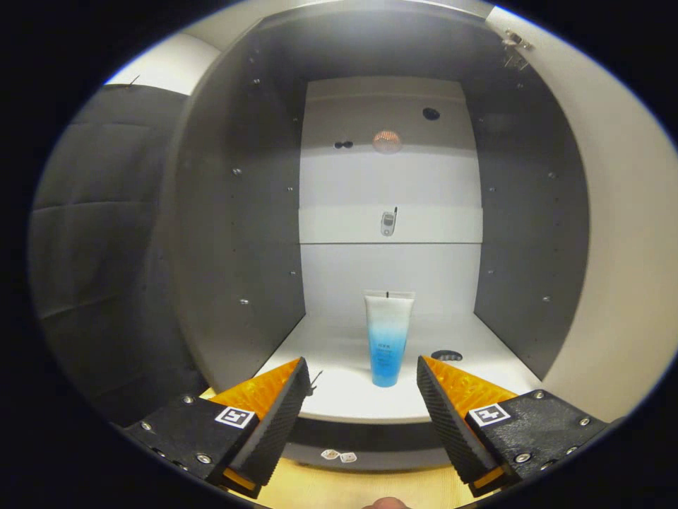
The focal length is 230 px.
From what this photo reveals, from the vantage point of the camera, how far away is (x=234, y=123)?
19.7 centimetres

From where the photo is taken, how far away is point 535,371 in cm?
15.9

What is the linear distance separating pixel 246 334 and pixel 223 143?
236 millimetres

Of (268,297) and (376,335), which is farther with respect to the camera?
(268,297)

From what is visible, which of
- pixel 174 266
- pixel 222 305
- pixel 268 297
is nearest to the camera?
pixel 174 266

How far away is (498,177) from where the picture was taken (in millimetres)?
284

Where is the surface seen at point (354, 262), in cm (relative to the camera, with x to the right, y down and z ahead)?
(2.7, 1.6, 41.1)

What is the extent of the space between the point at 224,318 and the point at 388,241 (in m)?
0.29

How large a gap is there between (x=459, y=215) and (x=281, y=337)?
0.38 meters

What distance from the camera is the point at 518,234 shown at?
0.792 ft

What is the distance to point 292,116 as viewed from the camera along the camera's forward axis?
34.7 cm

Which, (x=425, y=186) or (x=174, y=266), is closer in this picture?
(x=174, y=266)

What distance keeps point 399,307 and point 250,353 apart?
182mm

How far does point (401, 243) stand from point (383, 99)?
356 millimetres

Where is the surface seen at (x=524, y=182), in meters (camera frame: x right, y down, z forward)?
(0.231, -0.112, 0.212)

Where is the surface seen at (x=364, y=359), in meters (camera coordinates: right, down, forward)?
(0.031, 0.161, 0.279)

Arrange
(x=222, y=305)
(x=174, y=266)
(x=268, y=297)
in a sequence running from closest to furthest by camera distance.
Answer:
(x=174, y=266) < (x=222, y=305) < (x=268, y=297)

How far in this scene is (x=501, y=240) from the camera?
0.29 m

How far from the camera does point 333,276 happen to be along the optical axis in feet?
1.39

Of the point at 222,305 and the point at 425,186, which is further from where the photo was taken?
the point at 425,186

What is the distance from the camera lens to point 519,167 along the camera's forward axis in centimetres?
21.6

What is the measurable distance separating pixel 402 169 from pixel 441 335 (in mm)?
335

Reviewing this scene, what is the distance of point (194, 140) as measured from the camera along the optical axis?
0.483 ft
